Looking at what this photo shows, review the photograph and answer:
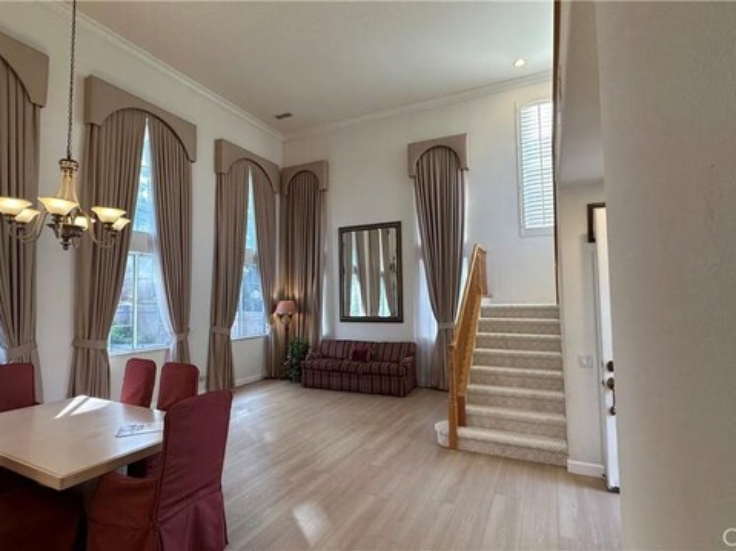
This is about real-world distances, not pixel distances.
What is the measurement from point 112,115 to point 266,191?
3.01 m

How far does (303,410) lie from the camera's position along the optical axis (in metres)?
5.35

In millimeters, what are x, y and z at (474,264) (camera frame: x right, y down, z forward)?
(1402, -142, 5529)

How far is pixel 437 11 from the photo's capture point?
470 centimetres

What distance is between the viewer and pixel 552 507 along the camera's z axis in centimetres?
298

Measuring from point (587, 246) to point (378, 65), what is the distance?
3.96 m

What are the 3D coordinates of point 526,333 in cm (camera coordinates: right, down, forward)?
(193, 72, 511)

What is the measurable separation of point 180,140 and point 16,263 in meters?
2.75

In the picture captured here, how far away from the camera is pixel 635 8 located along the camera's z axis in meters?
0.75

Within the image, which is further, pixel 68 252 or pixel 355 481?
pixel 68 252

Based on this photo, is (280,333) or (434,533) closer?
(434,533)

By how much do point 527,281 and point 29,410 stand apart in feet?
20.0

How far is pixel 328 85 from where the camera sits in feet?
20.6

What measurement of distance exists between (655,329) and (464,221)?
6.08m

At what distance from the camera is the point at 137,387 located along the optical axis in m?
3.14

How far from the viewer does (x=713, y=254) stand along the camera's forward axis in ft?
1.78

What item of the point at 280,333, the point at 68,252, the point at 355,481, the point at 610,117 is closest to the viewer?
the point at 610,117

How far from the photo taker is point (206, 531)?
6.93 feet

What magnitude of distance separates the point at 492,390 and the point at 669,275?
3.96m

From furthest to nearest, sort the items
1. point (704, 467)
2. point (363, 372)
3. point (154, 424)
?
point (363, 372), point (154, 424), point (704, 467)

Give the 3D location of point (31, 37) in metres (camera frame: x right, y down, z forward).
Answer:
(-3.43, -2.42, 3.99)

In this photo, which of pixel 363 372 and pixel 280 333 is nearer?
pixel 363 372

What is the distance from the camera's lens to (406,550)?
2459 mm
